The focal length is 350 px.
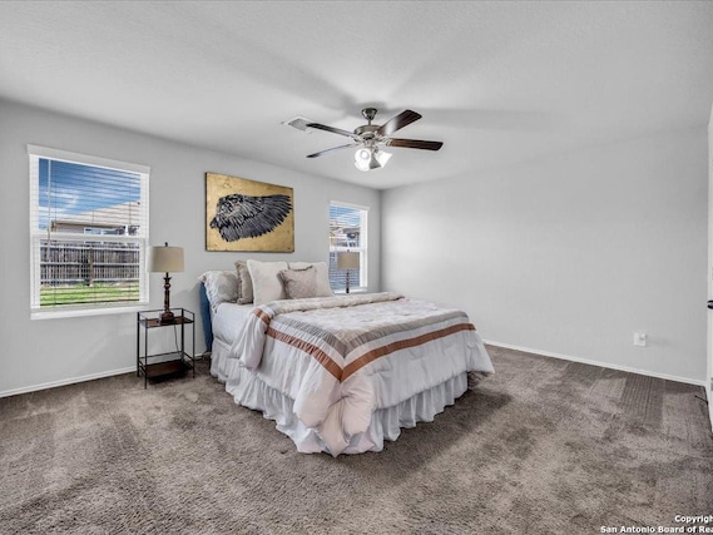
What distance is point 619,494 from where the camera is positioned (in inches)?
71.3

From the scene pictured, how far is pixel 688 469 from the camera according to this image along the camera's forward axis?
2.04 meters

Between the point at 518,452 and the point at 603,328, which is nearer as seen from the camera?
the point at 518,452

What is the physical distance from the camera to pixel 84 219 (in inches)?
126

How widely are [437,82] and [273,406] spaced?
2622 millimetres

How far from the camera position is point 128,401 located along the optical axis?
280 cm

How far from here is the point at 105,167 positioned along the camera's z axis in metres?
3.32

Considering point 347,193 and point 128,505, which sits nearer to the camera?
point 128,505

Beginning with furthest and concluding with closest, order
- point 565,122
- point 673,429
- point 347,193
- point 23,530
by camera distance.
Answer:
1. point 347,193
2. point 565,122
3. point 673,429
4. point 23,530

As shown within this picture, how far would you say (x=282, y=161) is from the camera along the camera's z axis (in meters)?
4.45

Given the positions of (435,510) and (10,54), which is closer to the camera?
(435,510)

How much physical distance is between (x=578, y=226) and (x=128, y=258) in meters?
4.92

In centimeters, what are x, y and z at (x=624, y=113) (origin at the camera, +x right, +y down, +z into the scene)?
(230, -132, 312)

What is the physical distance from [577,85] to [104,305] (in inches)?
175

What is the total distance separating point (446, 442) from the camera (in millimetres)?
2271

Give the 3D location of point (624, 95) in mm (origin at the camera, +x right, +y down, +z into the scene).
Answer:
(2061, -1321, 2798)

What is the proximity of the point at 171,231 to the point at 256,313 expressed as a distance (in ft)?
5.49

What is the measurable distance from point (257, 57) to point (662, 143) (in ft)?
12.8

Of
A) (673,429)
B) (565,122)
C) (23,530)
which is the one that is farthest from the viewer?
(565,122)

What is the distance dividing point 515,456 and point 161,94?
3.52 metres

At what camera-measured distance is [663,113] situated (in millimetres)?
3123

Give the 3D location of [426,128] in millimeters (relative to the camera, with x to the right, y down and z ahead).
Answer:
(666, -1330, 3409)

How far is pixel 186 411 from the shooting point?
2648mm
